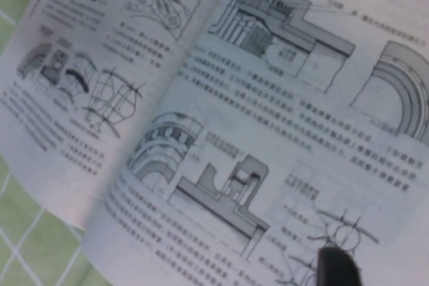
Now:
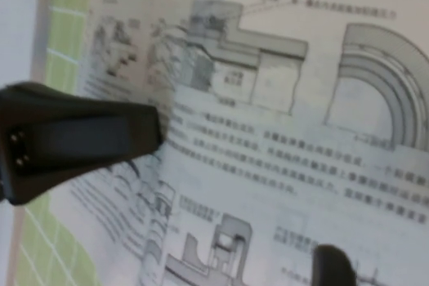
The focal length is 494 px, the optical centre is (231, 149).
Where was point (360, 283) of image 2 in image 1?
[350, 223]
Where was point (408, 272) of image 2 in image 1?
[388, 221]
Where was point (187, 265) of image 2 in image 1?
[201, 188]
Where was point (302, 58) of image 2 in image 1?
[348, 55]
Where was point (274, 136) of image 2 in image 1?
[308, 105]
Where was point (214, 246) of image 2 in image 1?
[231, 178]
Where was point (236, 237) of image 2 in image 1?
[253, 174]
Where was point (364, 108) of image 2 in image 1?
[385, 102]
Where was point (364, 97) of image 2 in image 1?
[387, 94]
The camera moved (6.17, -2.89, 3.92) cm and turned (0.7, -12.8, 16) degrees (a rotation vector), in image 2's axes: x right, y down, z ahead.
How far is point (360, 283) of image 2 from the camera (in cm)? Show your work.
Same point in image 1: (350, 223)
Lens distortion: small
With the camera's turn undone = (350, 223) rotated by (-0.7, 12.8, -16) degrees = (493, 181)
Parallax in x = 493 − 360 = 133 px
Pixels from centre = 493 − 231 = 262 px
Depth = (focal length × move right − pixels from centre × move ahead) ÷ parallax = (494 × 6.17 − 262 × 3.92) ÷ 133 = (3047.98 − 1027.04) ÷ 133 = 2020.94 ÷ 133 = 15.2 cm
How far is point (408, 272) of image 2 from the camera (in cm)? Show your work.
Same point in image 1: (388, 221)
Lens distortion: small
With the camera's turn undone = (388, 221) rotated by (-0.7, 12.8, -16) degrees = (537, 168)
Parallax in x = 537 − 408 = 129 px
Pixels from centre = 537 − 231 = 306 px
Depth = (focal length × move right − pixels from centre × move ahead) ÷ parallax = (494 × 6.17 − 306 × 3.92) ÷ 129 = (3047.98 − 1199.52) ÷ 129 = 1848.46 ÷ 129 = 14.3 cm
